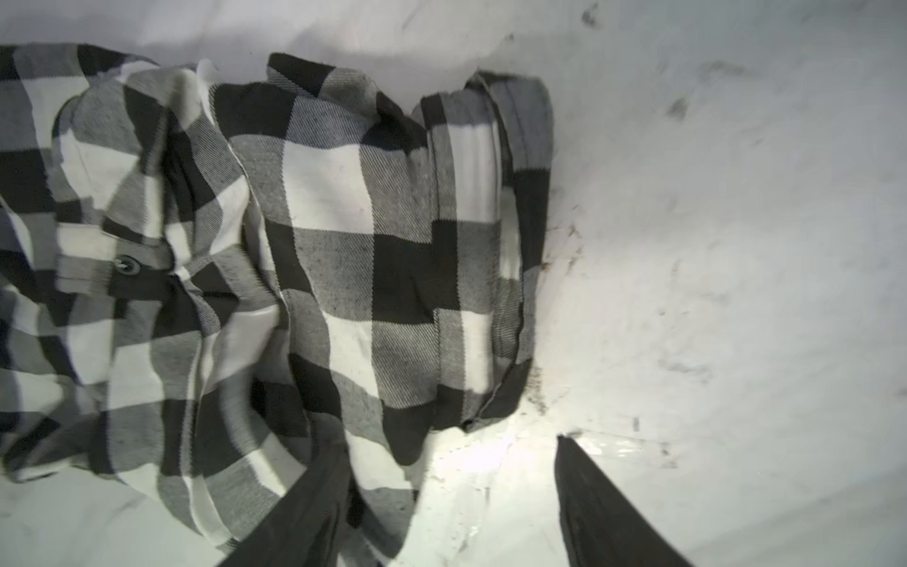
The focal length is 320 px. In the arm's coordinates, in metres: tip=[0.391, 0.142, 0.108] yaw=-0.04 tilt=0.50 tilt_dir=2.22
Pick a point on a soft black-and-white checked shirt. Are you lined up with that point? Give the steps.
Soft black-and-white checked shirt: pixel (272, 249)
Spot straight below the gripper: (486, 381)
Error right in the picture ≈ -0.103 m
Error up in the picture ≈ 0.058 m
Picture right, in the arm's axes = (cos(yaw), sin(yaw)) = (cos(-0.04), sin(-0.04)) = (0.999, -0.040)
Picture up, in the arm's axes = (-sin(yaw), cos(yaw)) = (0.040, 0.999)
Move = error right × picture right + error up × picture up = -0.103 × (0.999, -0.040) + 0.058 × (0.040, 0.999) = (-0.101, 0.062) m
Goal = tip + move = (0.391, 0.142) + (-0.101, 0.062) = (0.290, 0.204) m
Distance to move = √((-0.101)² + 0.062²) = 0.119 m
Lined up (within 0.02 m)? 0.119 ≥ 0.02, so no
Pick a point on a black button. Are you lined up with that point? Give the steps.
Black button: pixel (127, 264)
Spot straight below the gripper: (486, 381)
Error right in the picture ≈ -0.236 m
Error up in the picture ≈ 0.048 m
Picture right, in the arm's axes = (cos(yaw), sin(yaw)) = (cos(-0.04), sin(-0.04)) = (0.999, -0.040)
Picture up, in the arm's axes = (-sin(yaw), cos(yaw)) = (0.040, 0.999)
Move = error right × picture right + error up × picture up = -0.236 × (0.999, -0.040) + 0.048 × (0.040, 0.999) = (-0.234, 0.057) m
Goal = tip + move = (0.391, 0.142) + (-0.234, 0.057) = (0.157, 0.199) m
Distance to move = √((-0.234)² + 0.057²) = 0.241 m
Lined up (within 0.02 m)? 0.241 ≥ 0.02, so no
